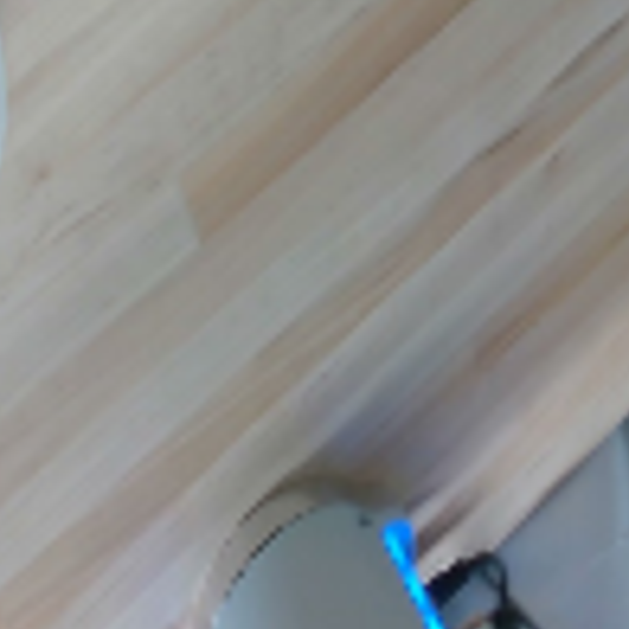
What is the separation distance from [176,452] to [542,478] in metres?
0.349

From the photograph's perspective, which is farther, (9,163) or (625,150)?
(625,150)

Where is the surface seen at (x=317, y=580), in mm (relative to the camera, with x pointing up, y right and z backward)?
(-125, 2, -498)

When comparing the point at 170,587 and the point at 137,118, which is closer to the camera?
the point at 137,118

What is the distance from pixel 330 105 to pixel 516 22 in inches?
4.82

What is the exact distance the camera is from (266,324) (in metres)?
0.465

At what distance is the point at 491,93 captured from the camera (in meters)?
0.474

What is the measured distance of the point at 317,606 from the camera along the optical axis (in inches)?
19.37

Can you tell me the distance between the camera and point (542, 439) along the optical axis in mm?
657

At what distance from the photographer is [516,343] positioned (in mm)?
587

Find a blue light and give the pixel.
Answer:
(420,587)

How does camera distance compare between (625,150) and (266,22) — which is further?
(625,150)

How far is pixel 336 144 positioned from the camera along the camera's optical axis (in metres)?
0.435

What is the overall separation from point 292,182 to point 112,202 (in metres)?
0.099

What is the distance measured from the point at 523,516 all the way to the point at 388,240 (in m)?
0.297

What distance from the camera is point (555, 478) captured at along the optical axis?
69.3 centimetres

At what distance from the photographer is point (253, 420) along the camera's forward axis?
49.2cm

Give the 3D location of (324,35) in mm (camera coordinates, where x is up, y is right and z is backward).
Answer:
(107, 5, -404)
